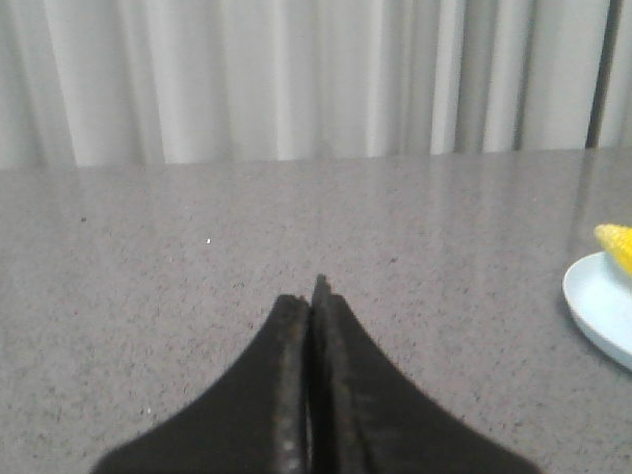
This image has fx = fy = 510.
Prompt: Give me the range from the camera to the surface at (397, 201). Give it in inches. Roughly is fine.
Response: 24

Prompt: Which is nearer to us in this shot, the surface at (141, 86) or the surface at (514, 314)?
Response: surface at (514, 314)

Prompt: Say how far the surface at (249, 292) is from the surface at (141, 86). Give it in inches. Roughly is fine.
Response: 18

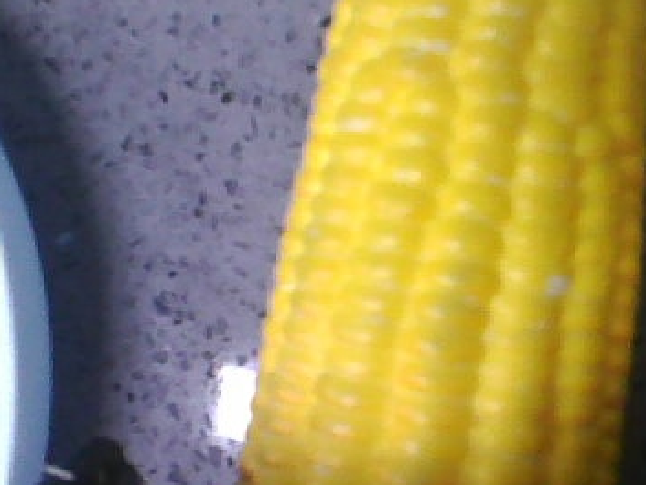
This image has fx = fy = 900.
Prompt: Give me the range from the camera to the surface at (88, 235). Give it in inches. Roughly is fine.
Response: 7

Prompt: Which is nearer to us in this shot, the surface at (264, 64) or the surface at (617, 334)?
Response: surface at (617, 334)

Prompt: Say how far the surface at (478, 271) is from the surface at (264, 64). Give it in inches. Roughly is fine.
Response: 3

